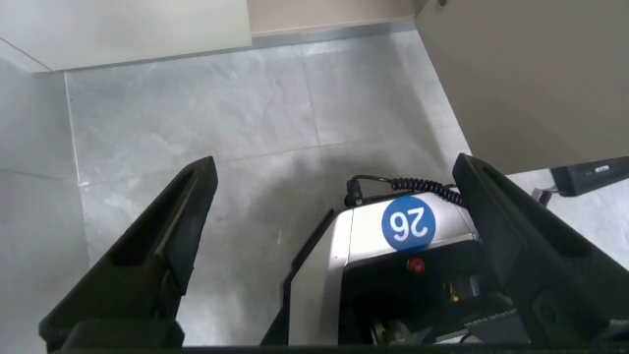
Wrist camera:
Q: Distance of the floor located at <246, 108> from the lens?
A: About 776 millimeters
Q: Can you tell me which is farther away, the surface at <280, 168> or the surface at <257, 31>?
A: The surface at <280, 168>
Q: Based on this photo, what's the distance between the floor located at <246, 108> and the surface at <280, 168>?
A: About 167 millimeters
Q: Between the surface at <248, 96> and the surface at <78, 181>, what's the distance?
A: About 425 millimeters
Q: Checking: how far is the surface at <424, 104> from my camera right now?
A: About 853 millimeters
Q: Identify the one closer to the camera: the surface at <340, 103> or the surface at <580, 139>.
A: The surface at <580, 139>
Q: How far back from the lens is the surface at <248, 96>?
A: About 778 millimeters
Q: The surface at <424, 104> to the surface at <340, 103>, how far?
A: About 228 millimeters
